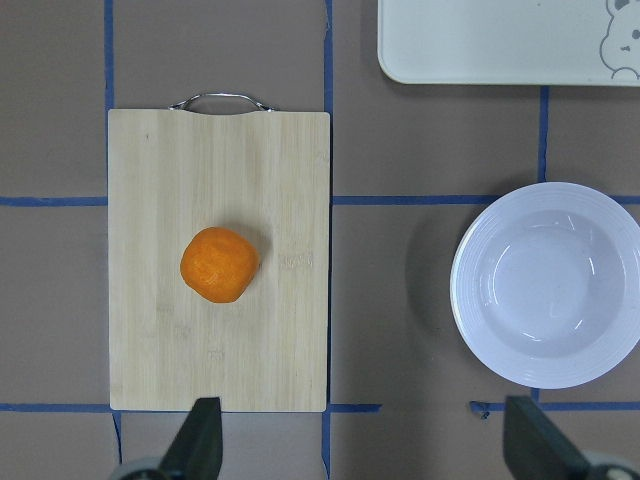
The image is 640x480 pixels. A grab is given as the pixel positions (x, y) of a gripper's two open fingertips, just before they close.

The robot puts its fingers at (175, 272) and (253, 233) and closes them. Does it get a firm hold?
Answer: Yes

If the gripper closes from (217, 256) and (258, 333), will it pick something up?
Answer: No

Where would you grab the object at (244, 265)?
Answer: [[199, 224], [242, 303]]

